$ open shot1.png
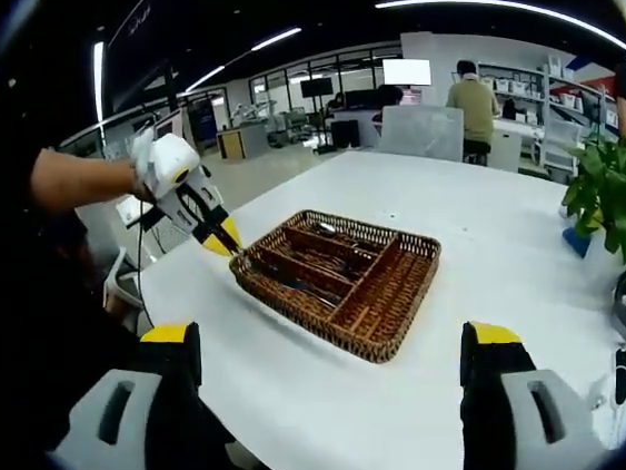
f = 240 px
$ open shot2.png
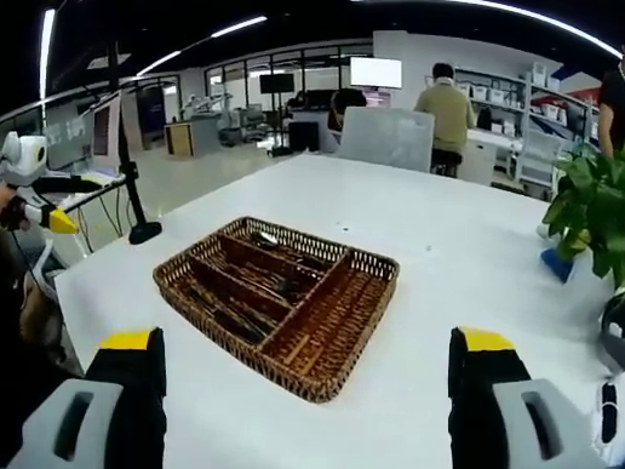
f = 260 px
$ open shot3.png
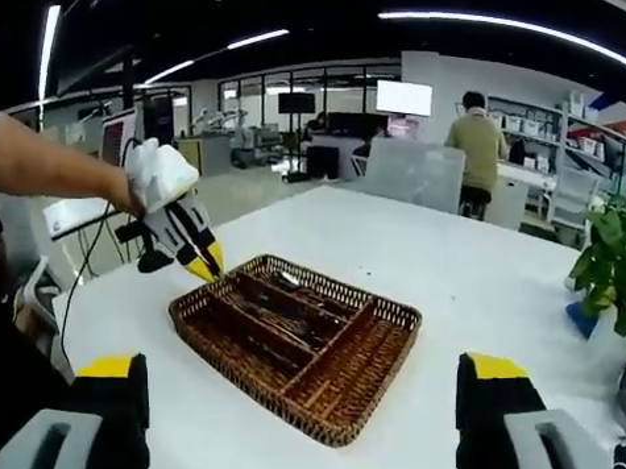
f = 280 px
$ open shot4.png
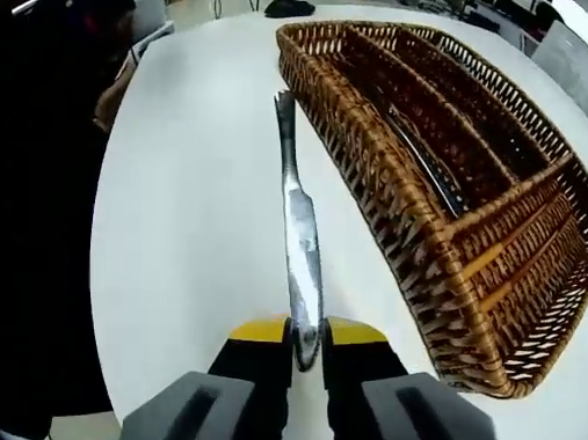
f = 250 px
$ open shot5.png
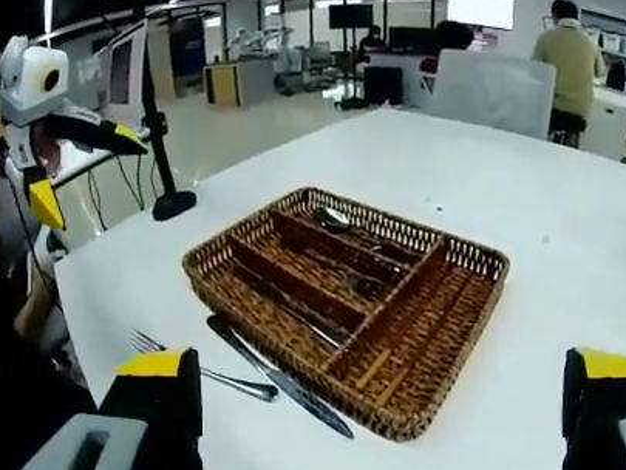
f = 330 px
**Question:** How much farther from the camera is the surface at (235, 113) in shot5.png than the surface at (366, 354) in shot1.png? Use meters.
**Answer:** 4.4m.

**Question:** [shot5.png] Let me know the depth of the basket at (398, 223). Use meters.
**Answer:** 0.5m.

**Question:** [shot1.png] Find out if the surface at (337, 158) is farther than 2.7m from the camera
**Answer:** No.

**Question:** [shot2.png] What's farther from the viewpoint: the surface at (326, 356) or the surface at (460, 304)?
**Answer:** The surface at (460, 304).

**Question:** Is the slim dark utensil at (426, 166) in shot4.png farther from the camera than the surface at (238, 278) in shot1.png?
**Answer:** No.

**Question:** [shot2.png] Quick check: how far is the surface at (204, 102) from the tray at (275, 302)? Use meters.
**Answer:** 6.1m.

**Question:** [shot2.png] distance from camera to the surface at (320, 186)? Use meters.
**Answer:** 0.9m.

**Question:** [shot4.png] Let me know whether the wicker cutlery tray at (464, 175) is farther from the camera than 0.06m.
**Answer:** Yes.

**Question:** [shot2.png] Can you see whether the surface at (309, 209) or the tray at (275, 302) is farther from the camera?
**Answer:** The surface at (309, 209).

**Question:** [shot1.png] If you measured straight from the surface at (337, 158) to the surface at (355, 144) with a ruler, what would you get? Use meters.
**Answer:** 3.5m.

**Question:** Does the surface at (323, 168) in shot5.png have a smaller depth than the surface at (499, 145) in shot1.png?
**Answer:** Yes.

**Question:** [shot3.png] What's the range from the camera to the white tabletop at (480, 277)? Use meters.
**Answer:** 0.6m.

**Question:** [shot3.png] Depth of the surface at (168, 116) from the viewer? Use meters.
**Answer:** 5.5m.

